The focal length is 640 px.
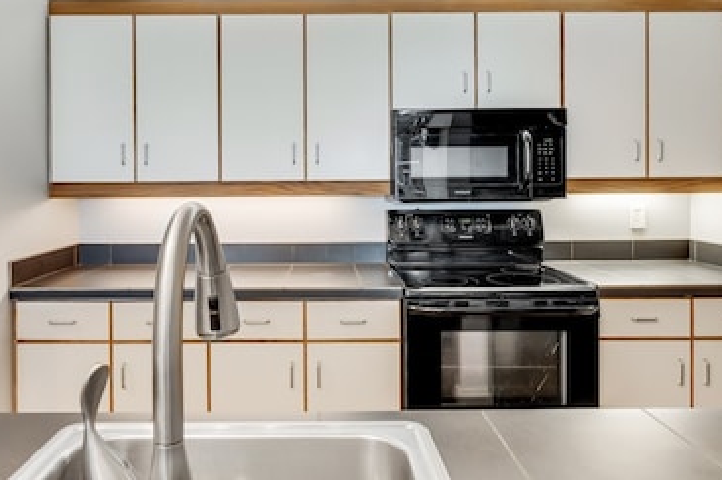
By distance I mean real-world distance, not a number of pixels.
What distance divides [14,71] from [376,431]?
238 centimetres

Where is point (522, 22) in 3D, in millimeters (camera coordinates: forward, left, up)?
(3066, -776, 1053)

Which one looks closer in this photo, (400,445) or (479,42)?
(400,445)

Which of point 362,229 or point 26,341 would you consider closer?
point 26,341

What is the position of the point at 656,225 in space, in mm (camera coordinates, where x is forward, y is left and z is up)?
(3552, -1573, 91)

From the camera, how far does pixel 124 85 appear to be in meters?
2.99

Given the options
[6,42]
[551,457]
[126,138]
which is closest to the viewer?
[551,457]

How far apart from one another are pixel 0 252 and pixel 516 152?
231cm

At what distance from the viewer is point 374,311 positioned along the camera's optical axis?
283 centimetres

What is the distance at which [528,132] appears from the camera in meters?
3.02

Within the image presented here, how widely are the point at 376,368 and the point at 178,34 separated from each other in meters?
1.81

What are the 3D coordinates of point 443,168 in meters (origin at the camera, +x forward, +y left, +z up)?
(3.03, -0.38, 0.34)

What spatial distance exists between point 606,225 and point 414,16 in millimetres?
1523

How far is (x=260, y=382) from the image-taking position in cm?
282

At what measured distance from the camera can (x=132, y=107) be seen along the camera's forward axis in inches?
118

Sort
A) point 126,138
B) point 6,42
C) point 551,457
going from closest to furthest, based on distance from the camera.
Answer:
1. point 551,457
2. point 6,42
3. point 126,138

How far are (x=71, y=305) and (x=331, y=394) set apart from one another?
1.18 m

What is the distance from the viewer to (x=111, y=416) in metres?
1.14

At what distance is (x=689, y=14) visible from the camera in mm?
3091

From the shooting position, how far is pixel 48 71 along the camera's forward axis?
9.72ft

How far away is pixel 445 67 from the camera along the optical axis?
3.07m

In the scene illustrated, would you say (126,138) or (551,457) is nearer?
(551,457)

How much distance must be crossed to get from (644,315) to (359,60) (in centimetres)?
172
